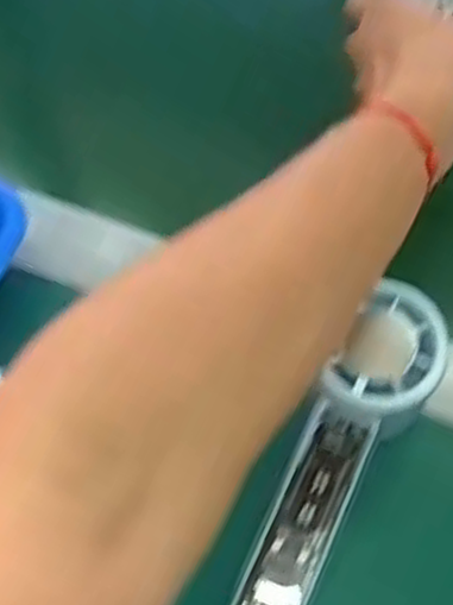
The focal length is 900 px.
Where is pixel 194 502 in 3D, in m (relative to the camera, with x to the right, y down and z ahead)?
(-0.009, 0.055, 0.250)

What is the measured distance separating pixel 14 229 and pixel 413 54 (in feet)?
0.664

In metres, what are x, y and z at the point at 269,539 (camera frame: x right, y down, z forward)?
(0.017, 0.095, 0.359)

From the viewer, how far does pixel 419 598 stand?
15.32 inches

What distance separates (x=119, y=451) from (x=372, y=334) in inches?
6.70

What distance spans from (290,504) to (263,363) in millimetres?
118

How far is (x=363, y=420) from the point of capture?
366 mm

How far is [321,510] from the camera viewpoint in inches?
14.24

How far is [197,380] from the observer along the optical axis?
25.3cm

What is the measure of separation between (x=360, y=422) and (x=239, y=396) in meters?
0.119

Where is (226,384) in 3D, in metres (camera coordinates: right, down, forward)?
(0.000, 0.024, 0.259)

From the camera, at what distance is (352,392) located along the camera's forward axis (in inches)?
14.41

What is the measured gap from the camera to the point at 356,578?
39.5 cm

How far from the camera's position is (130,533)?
226 mm

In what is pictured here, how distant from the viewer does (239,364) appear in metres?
0.262

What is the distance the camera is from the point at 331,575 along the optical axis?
1.297 ft

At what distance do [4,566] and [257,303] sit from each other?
0.343ft

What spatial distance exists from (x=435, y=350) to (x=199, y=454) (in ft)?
0.498
